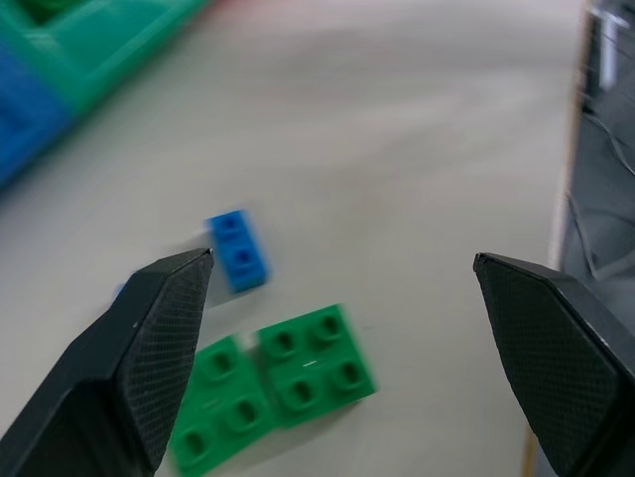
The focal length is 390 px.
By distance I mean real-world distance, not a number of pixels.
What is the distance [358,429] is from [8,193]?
16.6 cm

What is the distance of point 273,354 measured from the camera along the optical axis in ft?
0.43

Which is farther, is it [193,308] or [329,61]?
[329,61]

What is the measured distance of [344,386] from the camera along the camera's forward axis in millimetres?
126

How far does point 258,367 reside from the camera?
0.13 metres

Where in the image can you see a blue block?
[239,251]

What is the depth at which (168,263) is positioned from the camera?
0.09 m

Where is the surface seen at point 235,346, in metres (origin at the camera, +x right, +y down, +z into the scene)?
(-0.028, 0.036, 0.132)

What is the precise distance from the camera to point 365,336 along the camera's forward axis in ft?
0.46

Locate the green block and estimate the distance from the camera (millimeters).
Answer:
[279,382], 127 millimeters

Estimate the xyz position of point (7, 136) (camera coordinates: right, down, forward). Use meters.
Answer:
(-0.114, -0.038, 0.142)

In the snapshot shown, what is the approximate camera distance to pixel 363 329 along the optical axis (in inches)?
5.52

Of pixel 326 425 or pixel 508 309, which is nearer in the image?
pixel 508 309

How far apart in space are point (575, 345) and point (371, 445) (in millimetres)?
77

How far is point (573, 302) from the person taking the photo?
6.9 centimetres

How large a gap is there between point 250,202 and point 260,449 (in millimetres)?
95

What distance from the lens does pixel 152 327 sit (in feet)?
0.22

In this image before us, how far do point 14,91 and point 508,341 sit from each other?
0.18 m

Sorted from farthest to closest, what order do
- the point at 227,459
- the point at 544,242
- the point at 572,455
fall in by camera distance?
the point at 544,242 → the point at 227,459 → the point at 572,455
